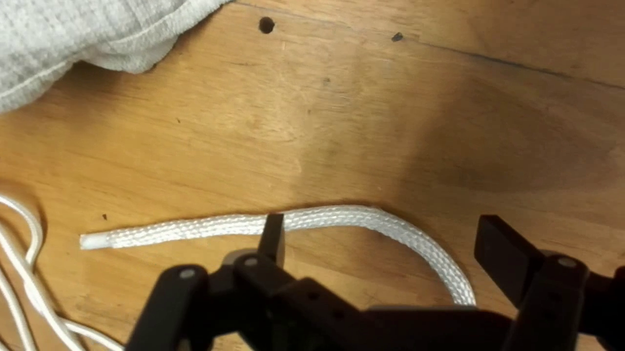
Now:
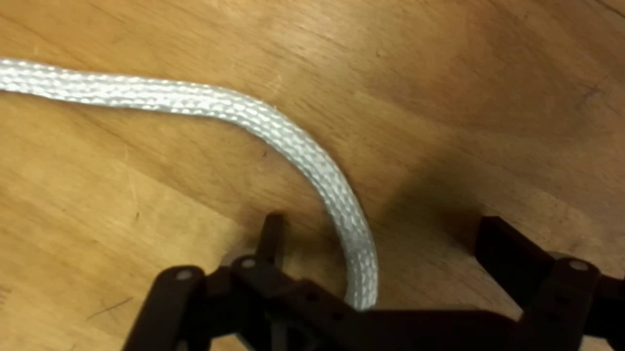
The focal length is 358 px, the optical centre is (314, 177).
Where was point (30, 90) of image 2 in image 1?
[233, 232]
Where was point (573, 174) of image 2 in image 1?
[610, 206]
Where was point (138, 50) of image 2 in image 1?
[287, 192]
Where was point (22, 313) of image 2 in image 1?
out of view
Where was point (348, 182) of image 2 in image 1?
[441, 243]
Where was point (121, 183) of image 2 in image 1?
[294, 271]
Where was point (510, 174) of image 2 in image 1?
[559, 215]
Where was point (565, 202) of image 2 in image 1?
[608, 226]
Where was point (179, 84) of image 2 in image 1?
[319, 209]
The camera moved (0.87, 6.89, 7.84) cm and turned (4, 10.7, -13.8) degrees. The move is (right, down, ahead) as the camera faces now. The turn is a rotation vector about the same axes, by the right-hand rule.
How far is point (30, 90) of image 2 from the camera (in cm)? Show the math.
Same point in image 1: (233, 232)
Lens distortion: small
Without the rotation = (233, 232) rotated by (-4, -10.7, 13.8) degrees = (143, 231)
Shift in y = 231 − 90 = 141 px
Pixels from centre = 231 − 177 = 54 px
Depth = (focal length × move down − pixels from centre × move ahead) / shift = (358 × 6.89 − 54 × 7.84) / 141 = (2466.62 − 423.36) / 141 = 2043.26 / 141 = 14.5 cm
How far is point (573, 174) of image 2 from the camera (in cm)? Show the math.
Same point in image 1: (610, 206)
Lens distortion: small
Without the rotation = (610, 206) rotated by (-4, -10.7, 13.8) degrees = (499, 281)
Shift in y = 281 − 174 = 107 px
Pixels from centre = 281 − 177 = 104 px
Depth = (focal length × move down − pixels from centre × move ahead) / shift = (358 × 6.89 − 104 × 7.84) / 107 = (2466.62 − 815.36) / 107 = 1651.26 / 107 = 15.4 cm
